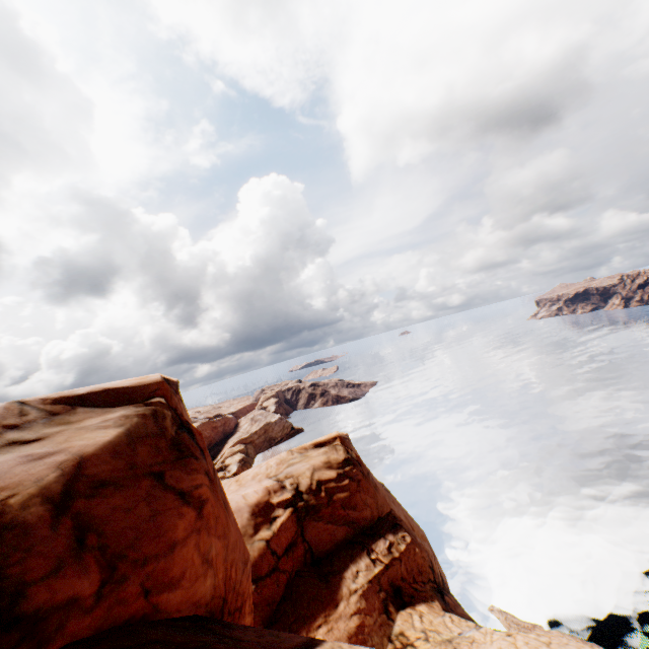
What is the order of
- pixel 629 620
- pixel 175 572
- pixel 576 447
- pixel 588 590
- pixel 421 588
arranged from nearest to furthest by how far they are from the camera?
pixel 175 572 < pixel 421 588 < pixel 629 620 < pixel 588 590 < pixel 576 447

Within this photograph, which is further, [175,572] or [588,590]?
[588,590]

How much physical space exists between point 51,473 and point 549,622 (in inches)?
1511

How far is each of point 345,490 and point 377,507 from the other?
2.90 meters

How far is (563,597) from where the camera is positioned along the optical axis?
1119 inches

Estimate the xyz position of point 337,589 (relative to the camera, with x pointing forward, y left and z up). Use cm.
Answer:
(1623, -63, -1327)

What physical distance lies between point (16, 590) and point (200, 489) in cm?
314

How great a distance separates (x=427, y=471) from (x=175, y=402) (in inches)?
2198

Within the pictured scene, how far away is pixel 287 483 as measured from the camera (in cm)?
2102

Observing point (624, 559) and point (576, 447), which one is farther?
point (576, 447)

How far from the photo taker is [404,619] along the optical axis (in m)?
15.5

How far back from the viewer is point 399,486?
53.9 meters

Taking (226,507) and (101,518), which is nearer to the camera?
(101,518)

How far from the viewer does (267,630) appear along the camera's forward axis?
20.0ft

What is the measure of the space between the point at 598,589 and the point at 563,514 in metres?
10.4

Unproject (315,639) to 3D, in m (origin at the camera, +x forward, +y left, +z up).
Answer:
(5.99, 0.16, -5.81)

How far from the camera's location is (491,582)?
31.9 meters

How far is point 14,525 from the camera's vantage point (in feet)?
15.8

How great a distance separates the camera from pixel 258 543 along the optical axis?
16438 millimetres

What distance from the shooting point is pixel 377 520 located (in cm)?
2128

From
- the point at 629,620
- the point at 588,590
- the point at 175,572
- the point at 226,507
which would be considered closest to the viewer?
the point at 175,572

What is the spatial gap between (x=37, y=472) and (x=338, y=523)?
1814 cm

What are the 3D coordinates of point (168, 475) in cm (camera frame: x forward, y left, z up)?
(711, 341, -330)
